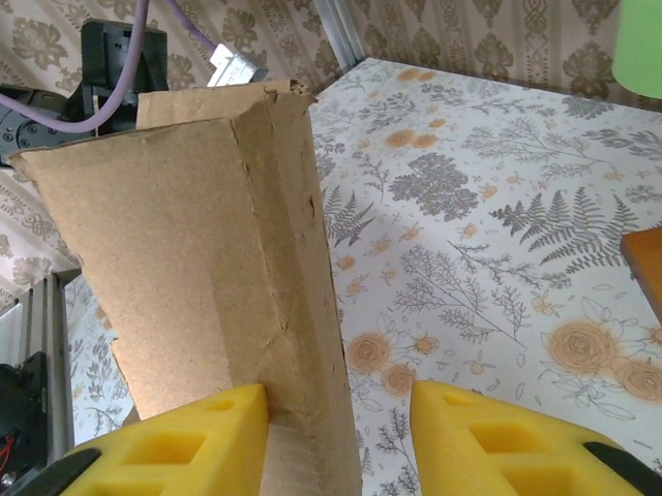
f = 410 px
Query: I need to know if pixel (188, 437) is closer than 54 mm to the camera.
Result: No.
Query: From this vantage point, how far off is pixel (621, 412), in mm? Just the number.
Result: 266
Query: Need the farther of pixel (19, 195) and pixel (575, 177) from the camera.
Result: pixel (19, 195)
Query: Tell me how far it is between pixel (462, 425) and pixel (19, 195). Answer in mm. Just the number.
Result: 819
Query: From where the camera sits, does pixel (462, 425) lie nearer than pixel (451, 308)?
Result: Yes.
